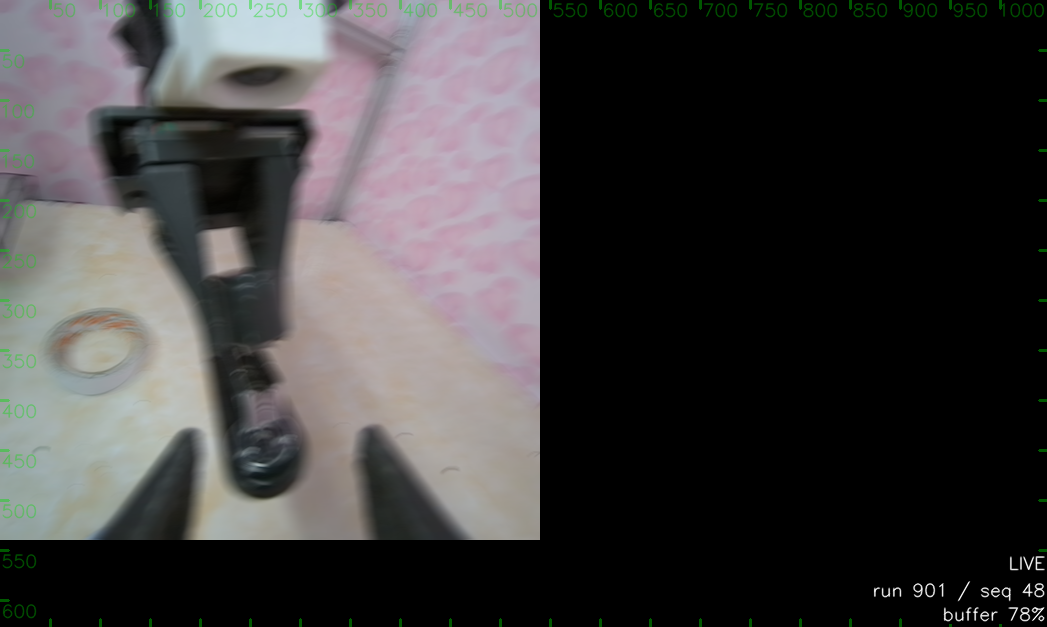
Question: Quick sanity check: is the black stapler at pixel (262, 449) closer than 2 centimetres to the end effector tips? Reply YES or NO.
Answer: NO

